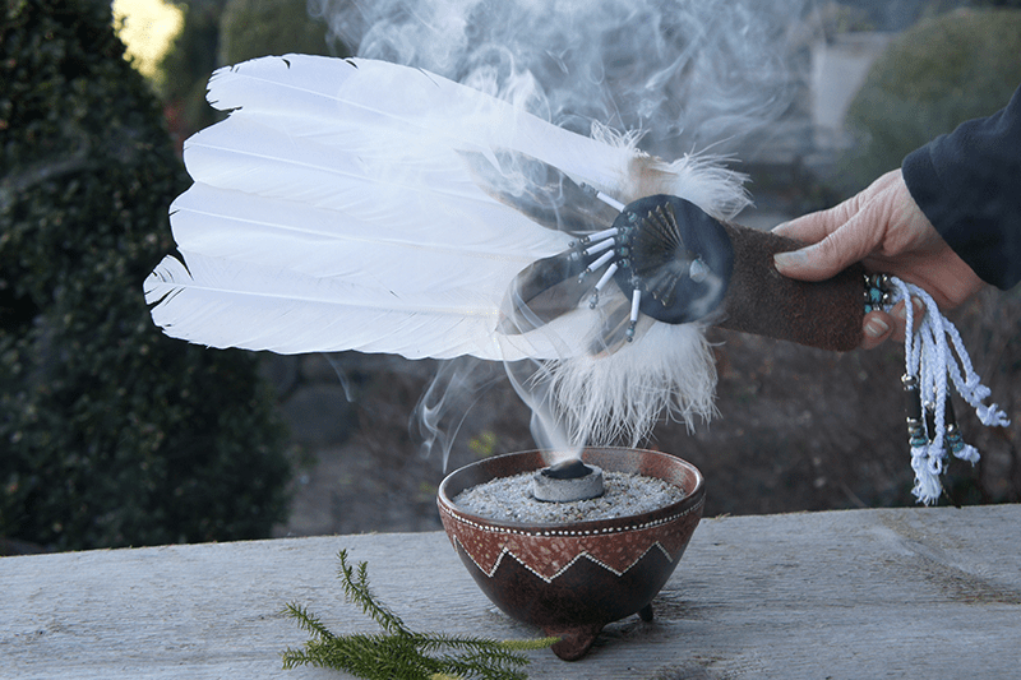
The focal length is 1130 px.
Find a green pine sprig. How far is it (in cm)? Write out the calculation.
Position in the image: (402, 644)
Edges: (285, 611), (525, 665)
Size in the image = √((525 − 285)² + (665 − 611)²) = 246 px
Actual size ≈ 12.0 cm
Depth = focal length × actual size ÷ size in the image = 1130 × 12.0 ÷ 246 = 55.1 cm
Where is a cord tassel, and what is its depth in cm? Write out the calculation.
Position in the image: (932, 384)
Edges: (909, 285), (937, 499)
Size in the image = √((937 − 909)² + (499 − 285)²) = 216 px
Actual size ≈ 11.5 cm
Depth = focal length × actual size ÷ size in the image = 1130 × 11.5 ÷ 216 = 60.2 cm
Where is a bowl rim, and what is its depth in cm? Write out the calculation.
Position in the image: (587, 523)
Edges: (439, 505), (702, 500)
Size in the image = √((702 − 439)² + (505 − 500)²) = 263 px
Actual size ≈ 12.2 cm
Depth = focal length × actual size ÷ size in the image = 1130 × 12.2 ÷ 263 = 52.4 cm
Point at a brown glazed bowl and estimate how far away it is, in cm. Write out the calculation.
Position in the image: (574, 550)
Edges: (462, 558), (689, 537)
Size in the image = √((689 − 462)² + (558 − 537)²) = 228 px
Actual size ≈ 10.8 cm
Depth = focal length × actual size ÷ size in the image = 1130 × 10.8 ÷ 228 = 53.5 cm
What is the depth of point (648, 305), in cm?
58.8
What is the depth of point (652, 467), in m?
0.611
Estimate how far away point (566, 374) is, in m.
0.625
